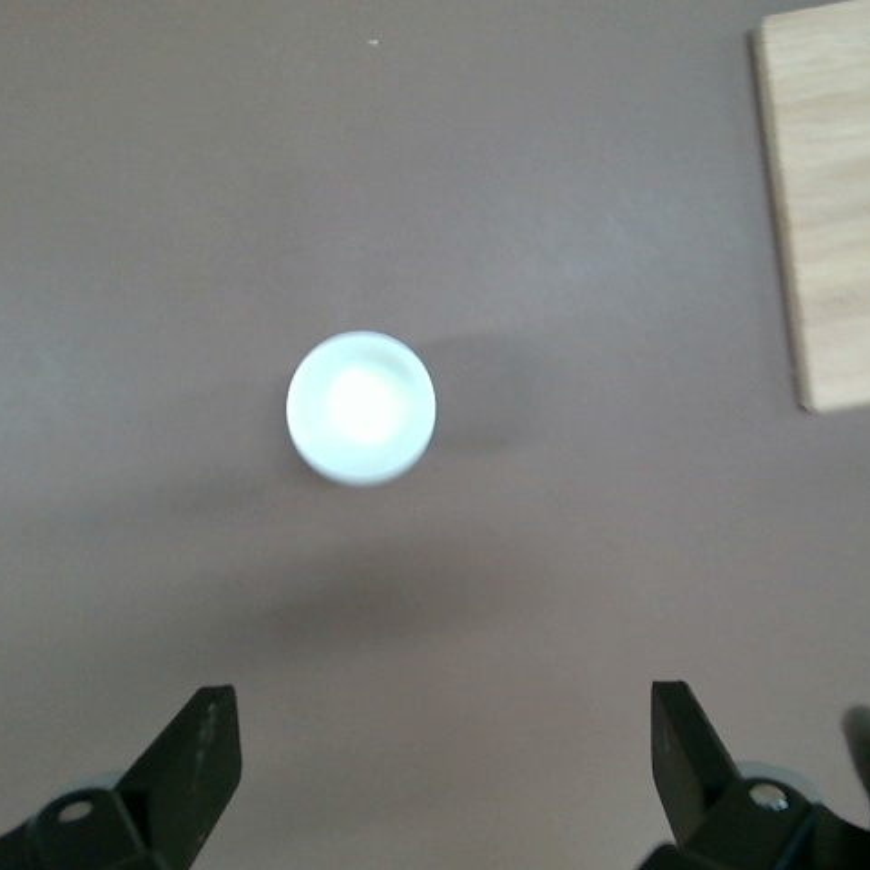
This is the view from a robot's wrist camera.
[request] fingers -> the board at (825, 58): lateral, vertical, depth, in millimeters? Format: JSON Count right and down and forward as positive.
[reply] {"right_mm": 212, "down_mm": -254, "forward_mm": 277}
